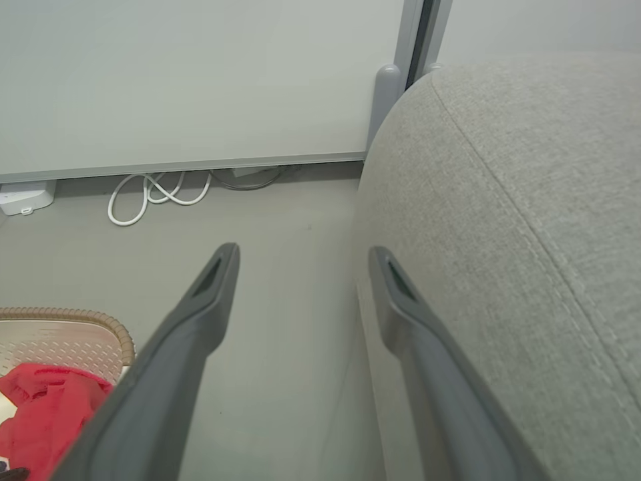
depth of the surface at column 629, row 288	117 millimetres
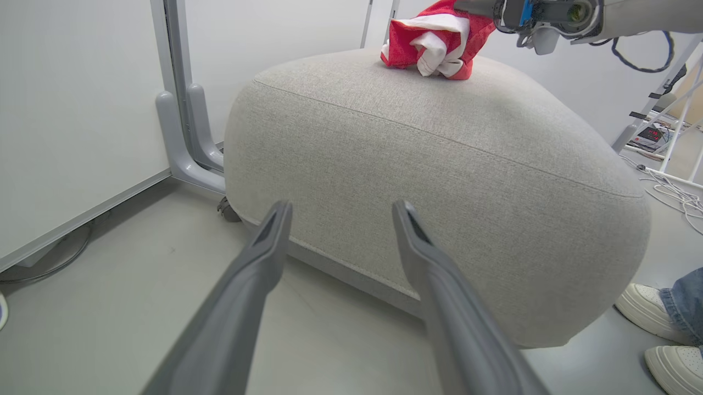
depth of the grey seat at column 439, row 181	290 millimetres
